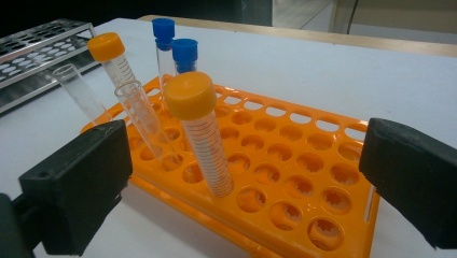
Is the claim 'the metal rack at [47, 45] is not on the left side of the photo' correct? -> No.
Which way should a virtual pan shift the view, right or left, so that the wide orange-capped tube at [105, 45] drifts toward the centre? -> Left.
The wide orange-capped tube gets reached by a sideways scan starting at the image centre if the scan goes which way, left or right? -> Left.
